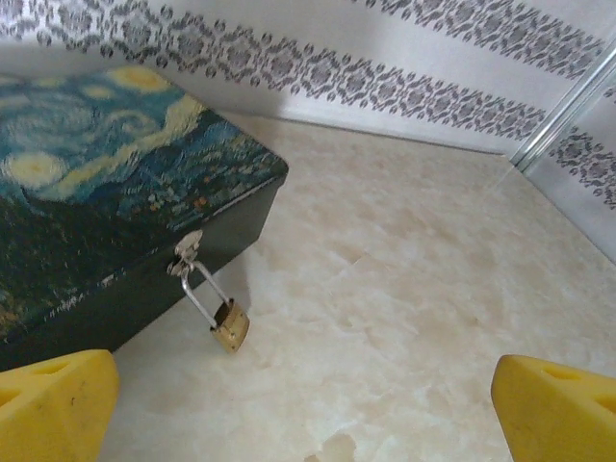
Operator: If the end effector travels 300 millimetres straight along where it's pointed, does it stop short of the box @ (97, 221)?
Robot: nope
Operator: from the fingertips, is the padlock @ (232, 326) under 130 millimetres away
Robot: nope
Operator: By how much, and which way, is the box @ (97, 221) off to the side of the gripper?
Robot: 115 millimetres left
